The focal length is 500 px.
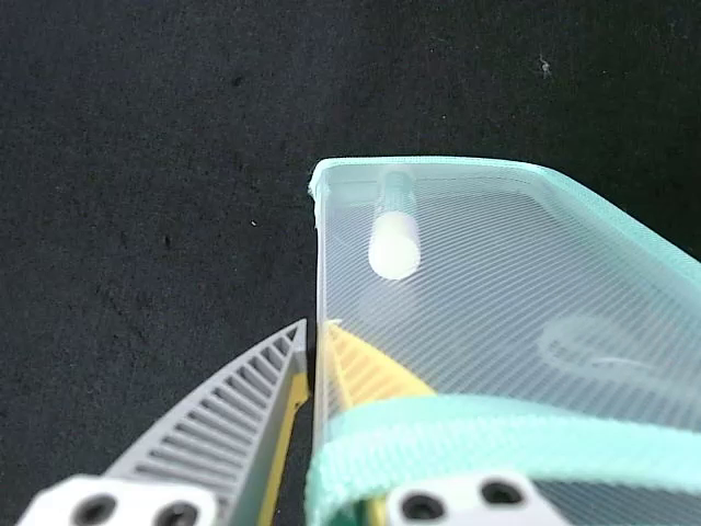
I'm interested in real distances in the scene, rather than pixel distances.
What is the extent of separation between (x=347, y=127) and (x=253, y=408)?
0.553 ft

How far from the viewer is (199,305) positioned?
241 millimetres

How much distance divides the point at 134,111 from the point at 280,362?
173mm

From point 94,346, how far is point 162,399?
4.1 cm

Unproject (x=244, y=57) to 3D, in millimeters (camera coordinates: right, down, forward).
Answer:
(-45, -95, 239)

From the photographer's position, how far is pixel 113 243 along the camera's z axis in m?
0.240

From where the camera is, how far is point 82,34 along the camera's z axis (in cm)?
23.9

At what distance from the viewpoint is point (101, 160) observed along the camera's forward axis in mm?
240

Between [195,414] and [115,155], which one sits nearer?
[195,414]

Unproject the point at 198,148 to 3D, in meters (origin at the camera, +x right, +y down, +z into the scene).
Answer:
(-0.067, -0.052, 0.240)

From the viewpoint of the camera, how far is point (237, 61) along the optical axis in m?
0.239

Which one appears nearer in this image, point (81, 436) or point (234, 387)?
point (234, 387)

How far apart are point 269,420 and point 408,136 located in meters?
0.173

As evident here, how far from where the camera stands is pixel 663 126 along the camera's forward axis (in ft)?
0.792

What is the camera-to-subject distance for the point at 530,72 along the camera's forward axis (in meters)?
0.240

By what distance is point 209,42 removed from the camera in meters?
0.239

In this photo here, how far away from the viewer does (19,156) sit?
24.1 cm

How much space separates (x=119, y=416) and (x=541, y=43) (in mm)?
272

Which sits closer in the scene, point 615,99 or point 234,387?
point 234,387

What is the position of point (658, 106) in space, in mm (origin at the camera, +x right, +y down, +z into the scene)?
(155, -72, 241)

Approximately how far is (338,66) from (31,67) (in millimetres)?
148
